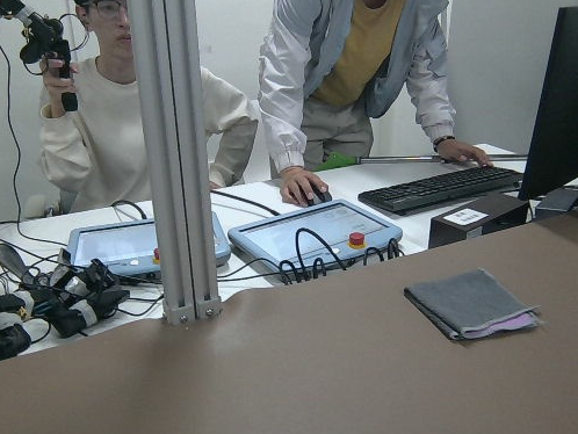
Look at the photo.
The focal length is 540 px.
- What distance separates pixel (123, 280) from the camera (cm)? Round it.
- 94 centimetres.
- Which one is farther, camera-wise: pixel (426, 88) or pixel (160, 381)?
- Pixel (426, 88).
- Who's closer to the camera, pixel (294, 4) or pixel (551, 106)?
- Pixel (551, 106).
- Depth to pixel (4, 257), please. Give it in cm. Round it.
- 91 centimetres.
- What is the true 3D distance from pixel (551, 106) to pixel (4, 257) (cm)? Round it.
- 94 centimetres.
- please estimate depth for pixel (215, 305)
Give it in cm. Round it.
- 66 centimetres.
